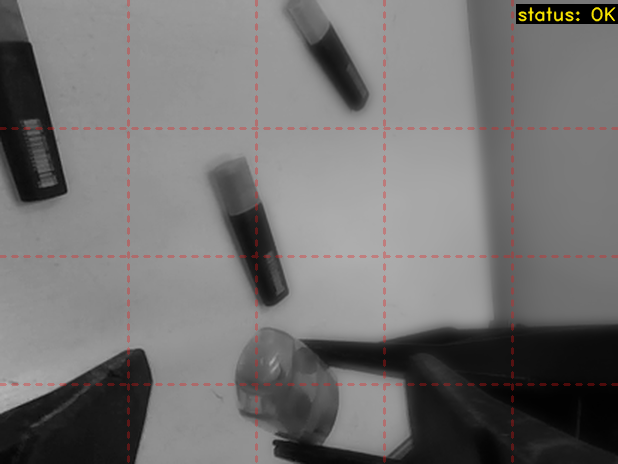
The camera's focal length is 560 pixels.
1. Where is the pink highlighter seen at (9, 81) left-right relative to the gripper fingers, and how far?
The left-right offset of the pink highlighter seen at (9, 81) with respect to the end effector is 13.0 centimeters to the left.
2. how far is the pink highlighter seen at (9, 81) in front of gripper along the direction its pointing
The forward offset of the pink highlighter seen at (9, 81) from the gripper's fingertips along the approach axis is 16.1 centimeters.
